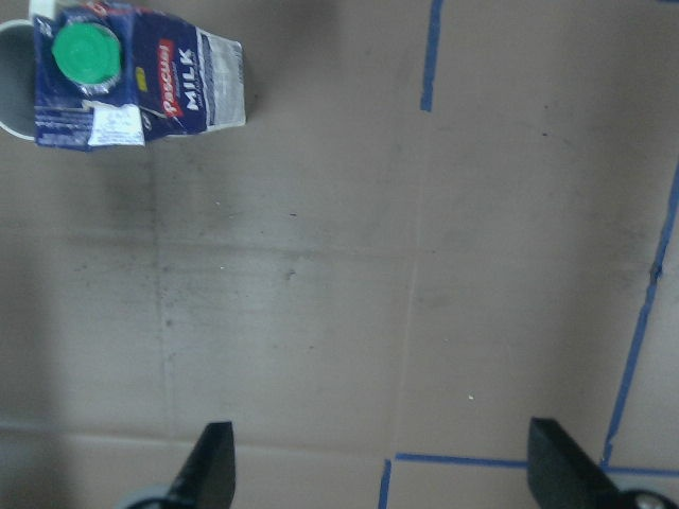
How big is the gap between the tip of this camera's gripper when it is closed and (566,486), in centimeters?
5.9

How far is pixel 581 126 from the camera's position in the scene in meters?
0.436

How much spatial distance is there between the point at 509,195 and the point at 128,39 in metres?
0.339

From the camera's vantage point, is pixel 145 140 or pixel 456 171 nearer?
pixel 145 140

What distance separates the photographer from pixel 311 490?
569 mm

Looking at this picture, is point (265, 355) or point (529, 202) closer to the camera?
point (529, 202)

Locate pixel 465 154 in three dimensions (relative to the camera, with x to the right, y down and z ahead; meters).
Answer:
(0.113, -0.093, 0.447)

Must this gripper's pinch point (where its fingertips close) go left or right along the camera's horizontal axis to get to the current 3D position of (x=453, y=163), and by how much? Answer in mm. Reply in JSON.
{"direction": "right", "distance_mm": 91}

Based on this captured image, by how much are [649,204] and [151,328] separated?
0.501 metres

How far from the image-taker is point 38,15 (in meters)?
0.257

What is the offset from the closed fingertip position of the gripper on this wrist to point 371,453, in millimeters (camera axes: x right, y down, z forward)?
(22, 162, 389)

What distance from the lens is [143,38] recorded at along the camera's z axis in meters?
0.267

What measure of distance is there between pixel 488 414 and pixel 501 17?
0.389 m

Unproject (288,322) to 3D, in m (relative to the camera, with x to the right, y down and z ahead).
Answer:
(-0.054, 0.068, 0.505)

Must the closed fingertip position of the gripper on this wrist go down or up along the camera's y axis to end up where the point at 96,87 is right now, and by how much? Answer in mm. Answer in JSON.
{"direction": "up", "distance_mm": 147}

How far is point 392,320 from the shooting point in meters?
0.499

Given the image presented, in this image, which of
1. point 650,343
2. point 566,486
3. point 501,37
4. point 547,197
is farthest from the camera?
point 650,343

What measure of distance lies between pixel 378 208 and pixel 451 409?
23.5cm

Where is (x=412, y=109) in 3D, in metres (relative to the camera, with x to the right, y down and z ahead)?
(0.063, -0.130, 0.437)

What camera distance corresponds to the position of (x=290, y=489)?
0.569 metres

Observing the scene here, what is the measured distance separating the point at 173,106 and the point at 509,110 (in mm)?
287

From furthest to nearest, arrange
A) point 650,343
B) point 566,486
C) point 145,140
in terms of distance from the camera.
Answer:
1. point 650,343
2. point 145,140
3. point 566,486

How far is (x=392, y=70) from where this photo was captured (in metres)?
0.428

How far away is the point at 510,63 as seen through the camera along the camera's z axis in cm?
42.2

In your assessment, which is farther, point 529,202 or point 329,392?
point 329,392

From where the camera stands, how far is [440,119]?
0.438 meters

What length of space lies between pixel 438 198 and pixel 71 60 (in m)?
0.313
